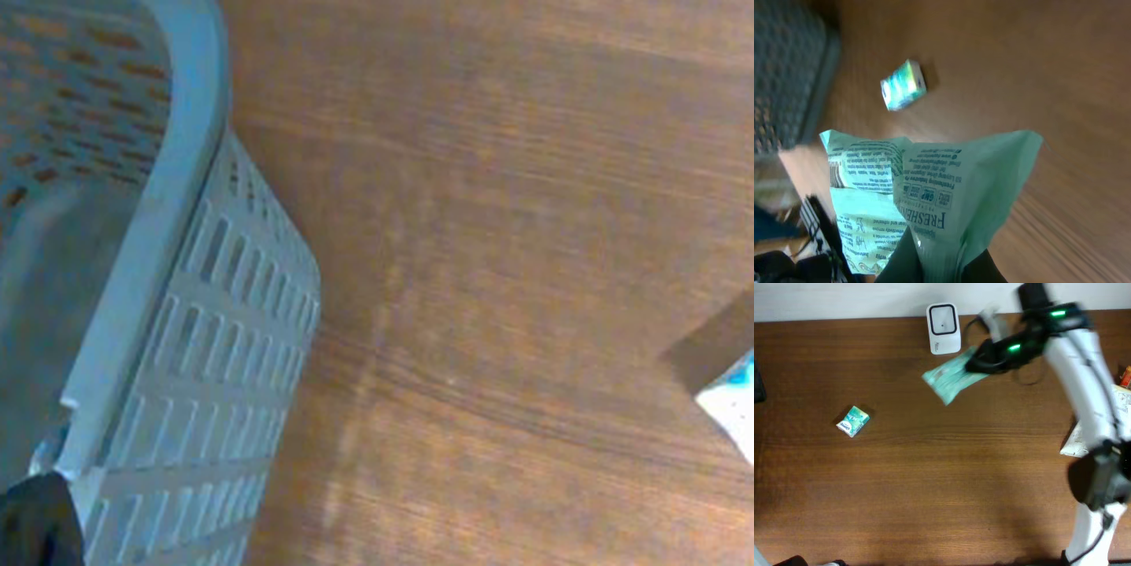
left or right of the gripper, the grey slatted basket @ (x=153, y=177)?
Should be left.
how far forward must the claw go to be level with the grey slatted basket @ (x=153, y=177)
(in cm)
Roughly 14.2 cm ahead of the tips.
